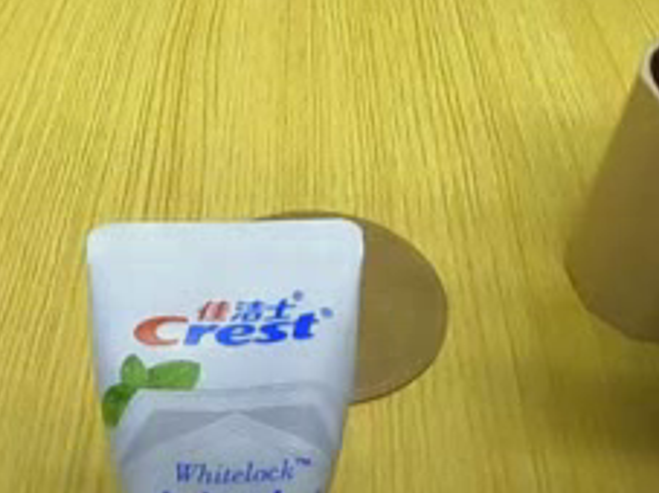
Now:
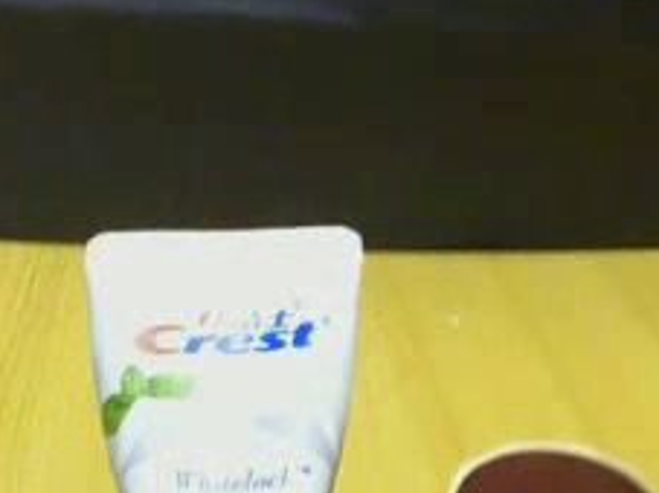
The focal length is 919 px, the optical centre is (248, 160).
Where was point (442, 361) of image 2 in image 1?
[601, 7]
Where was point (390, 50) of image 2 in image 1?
out of view
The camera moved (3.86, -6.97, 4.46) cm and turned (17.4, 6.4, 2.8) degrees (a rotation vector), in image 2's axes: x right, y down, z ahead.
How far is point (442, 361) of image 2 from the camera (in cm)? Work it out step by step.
Match in image 1: (601, 7)
Lens distortion: too large to triangulate
Depth ≈ 46.5 cm
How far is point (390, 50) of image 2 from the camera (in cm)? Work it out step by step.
Match in image 1: out of view, so can't triangulate
Depth ≈ 52.5 cm
